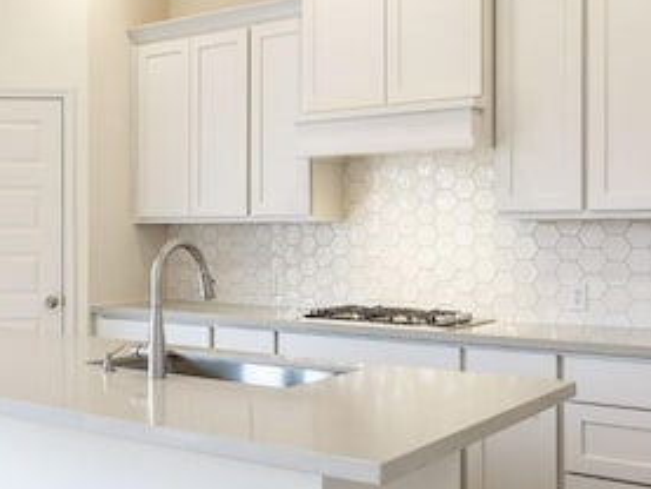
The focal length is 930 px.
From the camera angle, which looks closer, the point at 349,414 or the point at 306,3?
the point at 349,414

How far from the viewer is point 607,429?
137 inches

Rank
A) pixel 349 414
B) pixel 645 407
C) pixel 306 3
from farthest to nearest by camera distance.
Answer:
pixel 306 3 > pixel 645 407 > pixel 349 414

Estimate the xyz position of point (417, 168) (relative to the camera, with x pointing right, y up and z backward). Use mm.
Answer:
(416, 358, -4475)

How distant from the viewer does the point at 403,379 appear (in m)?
2.39

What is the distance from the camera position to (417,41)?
13.1ft

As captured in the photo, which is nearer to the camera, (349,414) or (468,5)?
(349,414)

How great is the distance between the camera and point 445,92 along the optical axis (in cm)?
391

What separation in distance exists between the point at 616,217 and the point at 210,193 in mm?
1986

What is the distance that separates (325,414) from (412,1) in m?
2.52

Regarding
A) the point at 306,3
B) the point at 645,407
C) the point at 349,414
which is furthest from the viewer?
the point at 306,3

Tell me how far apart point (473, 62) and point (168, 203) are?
1.84m

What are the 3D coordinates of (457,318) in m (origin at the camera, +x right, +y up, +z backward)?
(0.54, -0.31, -4.04)

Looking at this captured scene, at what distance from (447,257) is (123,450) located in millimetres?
2425

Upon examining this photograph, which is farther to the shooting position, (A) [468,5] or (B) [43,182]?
(B) [43,182]

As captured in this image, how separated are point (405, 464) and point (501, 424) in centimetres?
45

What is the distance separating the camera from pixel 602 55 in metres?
3.71

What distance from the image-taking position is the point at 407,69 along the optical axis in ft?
13.2

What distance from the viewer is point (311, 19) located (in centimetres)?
426

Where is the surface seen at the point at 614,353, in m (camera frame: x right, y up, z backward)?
(0.99, -0.38, -3.44)

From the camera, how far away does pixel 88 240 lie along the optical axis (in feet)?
15.5

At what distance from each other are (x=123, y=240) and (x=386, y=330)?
5.88 ft

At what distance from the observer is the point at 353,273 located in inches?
184
